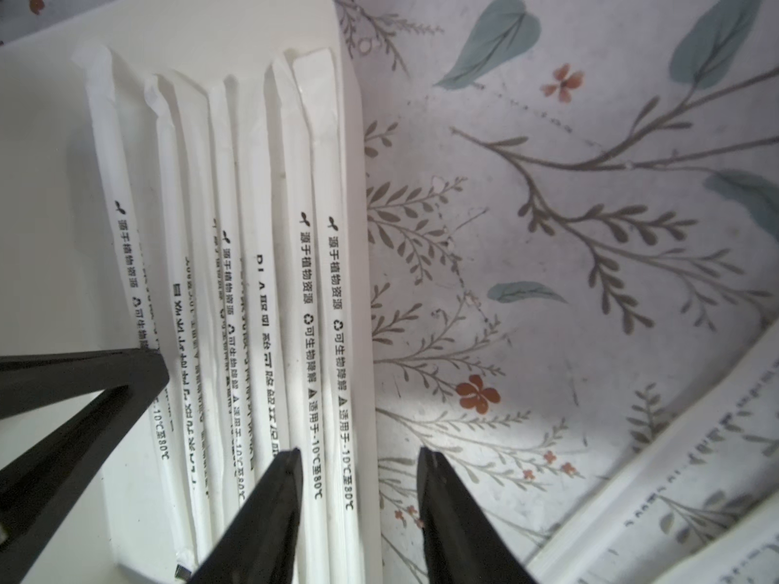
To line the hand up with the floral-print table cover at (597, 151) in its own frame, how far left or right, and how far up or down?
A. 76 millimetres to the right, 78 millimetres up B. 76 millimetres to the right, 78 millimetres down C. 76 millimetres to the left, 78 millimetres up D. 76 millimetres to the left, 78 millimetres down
A
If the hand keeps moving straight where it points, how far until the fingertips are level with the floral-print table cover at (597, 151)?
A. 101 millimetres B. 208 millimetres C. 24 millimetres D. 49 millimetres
D
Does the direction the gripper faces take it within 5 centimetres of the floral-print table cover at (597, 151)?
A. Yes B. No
B
